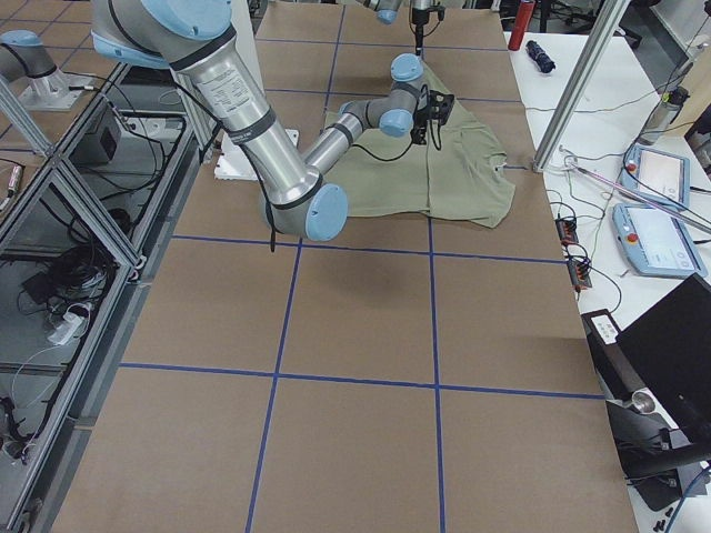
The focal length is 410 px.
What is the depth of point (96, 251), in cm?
203.7
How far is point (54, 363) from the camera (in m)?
1.78
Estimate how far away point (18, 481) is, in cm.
151.8
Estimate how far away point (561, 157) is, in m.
1.64
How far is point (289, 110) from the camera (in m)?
1.64
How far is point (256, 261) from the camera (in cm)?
121.8
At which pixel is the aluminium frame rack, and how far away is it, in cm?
(82, 240), 209.7 cm
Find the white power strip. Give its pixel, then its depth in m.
(71, 322), 1.843 m
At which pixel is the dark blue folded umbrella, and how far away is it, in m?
(542, 60), 1.986 m
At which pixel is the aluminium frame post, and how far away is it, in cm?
(606, 24), 102.7 cm
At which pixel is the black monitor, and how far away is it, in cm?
(670, 348), 86.5 cm
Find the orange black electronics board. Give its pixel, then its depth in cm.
(567, 230), 137.4 cm
